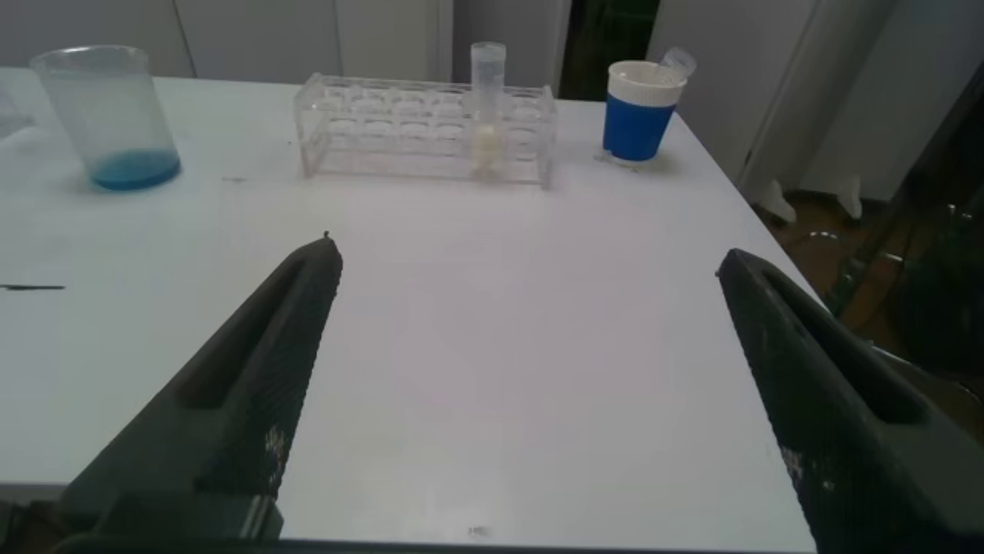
The distance from the camera to the blue-and-white cup comes out to 51 centimeters.
Physically, the blue-and-white cup is about 10 centimeters in length.
A grasp on the blue-and-white cup requires a jaw opening of about 6 centimeters.
